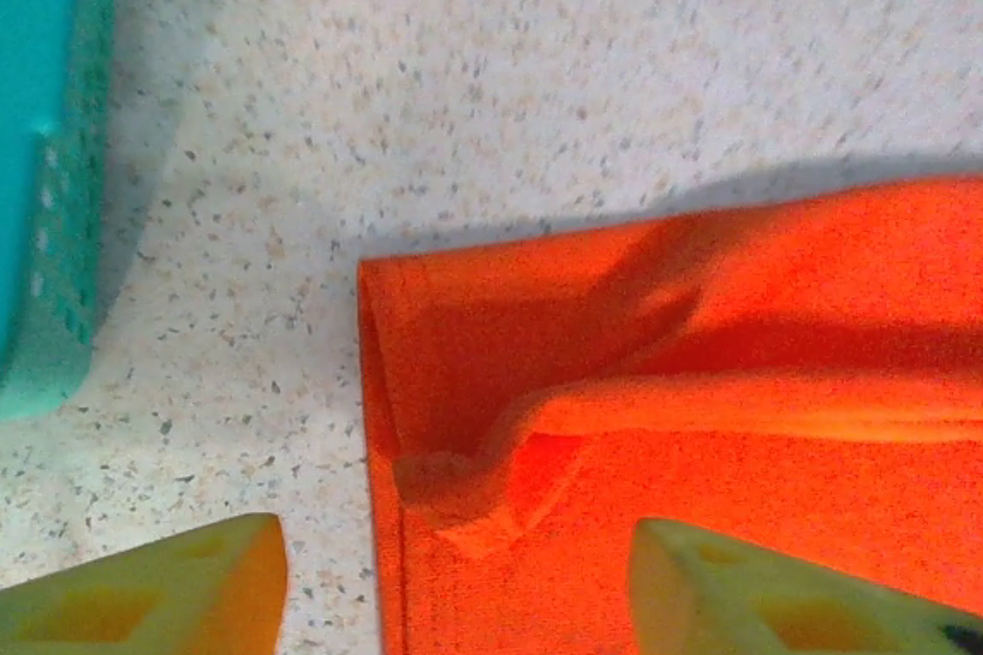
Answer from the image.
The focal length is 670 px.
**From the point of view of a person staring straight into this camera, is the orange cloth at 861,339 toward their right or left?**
left

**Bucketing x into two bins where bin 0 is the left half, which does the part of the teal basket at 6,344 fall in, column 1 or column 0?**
column 0

